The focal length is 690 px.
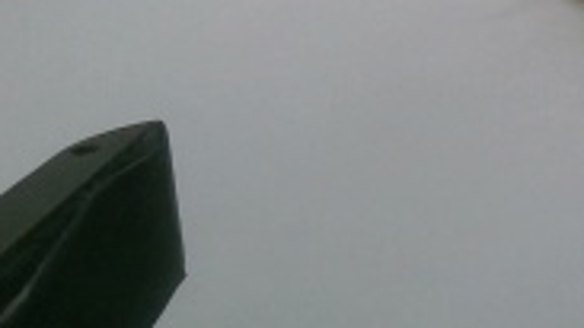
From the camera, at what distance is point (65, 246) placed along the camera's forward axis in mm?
74

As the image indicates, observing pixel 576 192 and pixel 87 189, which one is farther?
pixel 576 192

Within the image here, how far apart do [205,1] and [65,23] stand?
7.2cm

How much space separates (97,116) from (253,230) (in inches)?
4.07

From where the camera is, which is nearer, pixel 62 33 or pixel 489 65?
pixel 489 65

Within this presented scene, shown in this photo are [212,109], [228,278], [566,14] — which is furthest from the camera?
[566,14]

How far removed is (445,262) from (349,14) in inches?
7.58

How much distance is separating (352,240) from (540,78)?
0.465ft

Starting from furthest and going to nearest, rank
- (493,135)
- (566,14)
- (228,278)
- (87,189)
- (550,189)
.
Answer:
1. (566,14)
2. (493,135)
3. (550,189)
4. (228,278)
5. (87,189)

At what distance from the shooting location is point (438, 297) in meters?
0.220

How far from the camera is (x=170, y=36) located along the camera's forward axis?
0.372 m

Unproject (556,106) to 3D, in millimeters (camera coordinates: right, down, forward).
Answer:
(121, -26, 300)

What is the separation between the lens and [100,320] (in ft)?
0.265

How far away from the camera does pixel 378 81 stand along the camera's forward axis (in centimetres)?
32.5

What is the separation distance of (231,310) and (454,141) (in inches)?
4.61

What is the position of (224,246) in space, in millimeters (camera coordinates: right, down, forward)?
(-21, 28, 247)

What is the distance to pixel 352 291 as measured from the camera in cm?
22.7

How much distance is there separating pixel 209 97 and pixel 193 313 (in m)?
0.124

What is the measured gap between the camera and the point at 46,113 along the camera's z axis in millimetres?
320

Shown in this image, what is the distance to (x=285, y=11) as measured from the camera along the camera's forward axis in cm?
38.9

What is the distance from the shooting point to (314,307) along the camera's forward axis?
0.731 feet

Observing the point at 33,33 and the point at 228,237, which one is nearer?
the point at 228,237

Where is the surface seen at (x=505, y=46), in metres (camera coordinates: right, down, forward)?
(0.112, -0.062, 0.346)
